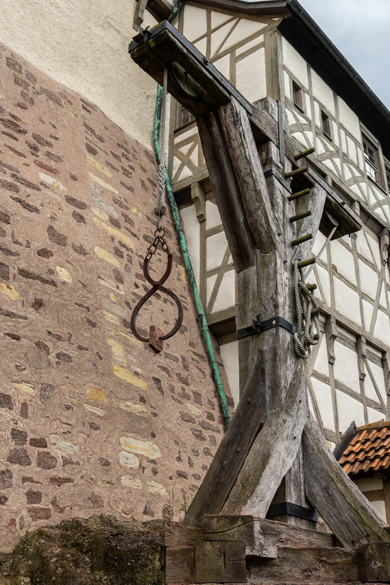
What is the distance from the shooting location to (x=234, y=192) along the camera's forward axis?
506cm

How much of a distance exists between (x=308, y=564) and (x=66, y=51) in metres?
7.51

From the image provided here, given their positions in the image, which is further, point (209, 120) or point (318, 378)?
point (318, 378)

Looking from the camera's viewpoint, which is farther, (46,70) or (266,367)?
(46,70)

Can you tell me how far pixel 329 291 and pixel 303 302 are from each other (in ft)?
16.7

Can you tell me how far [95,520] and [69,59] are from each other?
6217 millimetres

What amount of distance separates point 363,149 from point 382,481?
655cm

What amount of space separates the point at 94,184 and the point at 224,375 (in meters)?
2.82

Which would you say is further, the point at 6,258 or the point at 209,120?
the point at 6,258

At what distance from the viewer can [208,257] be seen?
9.38m

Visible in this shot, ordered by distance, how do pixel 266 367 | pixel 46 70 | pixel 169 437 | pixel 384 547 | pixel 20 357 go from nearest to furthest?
pixel 384 547 → pixel 266 367 → pixel 20 357 → pixel 169 437 → pixel 46 70

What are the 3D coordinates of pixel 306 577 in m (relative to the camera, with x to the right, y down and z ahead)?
(0.62, 1.58, 3.89)

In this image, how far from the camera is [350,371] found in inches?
387

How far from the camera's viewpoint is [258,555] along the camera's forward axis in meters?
3.72

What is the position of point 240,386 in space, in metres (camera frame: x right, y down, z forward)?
(0.30, 0.62, 4.62)

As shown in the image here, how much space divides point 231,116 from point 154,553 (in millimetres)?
2981

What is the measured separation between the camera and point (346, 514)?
4.20 m

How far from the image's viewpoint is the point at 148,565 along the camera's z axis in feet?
13.4

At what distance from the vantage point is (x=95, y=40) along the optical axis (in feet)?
32.5

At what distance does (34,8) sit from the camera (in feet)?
29.7

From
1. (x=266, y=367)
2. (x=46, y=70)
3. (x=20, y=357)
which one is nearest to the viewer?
(x=266, y=367)

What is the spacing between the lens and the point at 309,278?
31.4ft

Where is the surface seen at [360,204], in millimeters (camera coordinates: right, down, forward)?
(2678, -1422, 11310)
